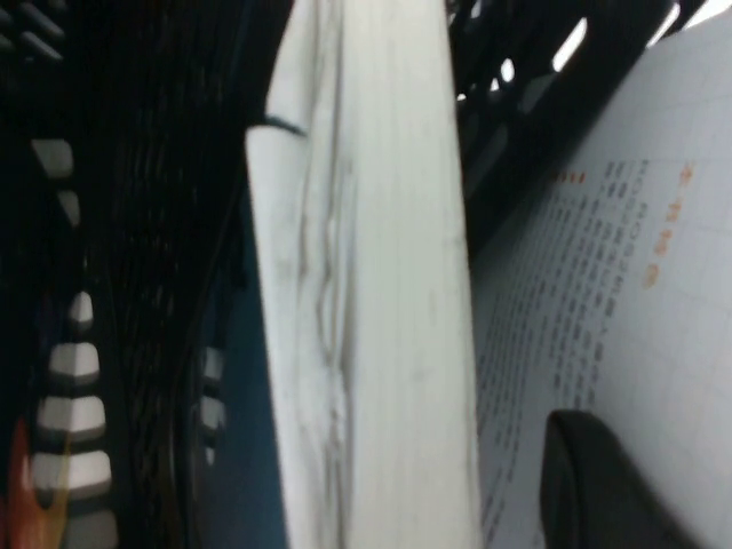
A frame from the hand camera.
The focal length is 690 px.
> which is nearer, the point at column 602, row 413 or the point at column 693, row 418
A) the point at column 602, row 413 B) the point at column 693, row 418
B) the point at column 693, row 418
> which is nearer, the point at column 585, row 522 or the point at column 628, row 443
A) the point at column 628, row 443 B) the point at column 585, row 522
B) the point at column 585, row 522
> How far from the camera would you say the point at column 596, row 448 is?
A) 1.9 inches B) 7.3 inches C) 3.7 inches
C) 3.7 inches
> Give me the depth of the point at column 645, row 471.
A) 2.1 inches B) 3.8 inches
B) 3.8 inches
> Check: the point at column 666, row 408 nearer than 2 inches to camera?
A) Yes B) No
B) No
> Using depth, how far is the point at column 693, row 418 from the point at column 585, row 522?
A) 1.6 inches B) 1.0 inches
B) 1.0 inches
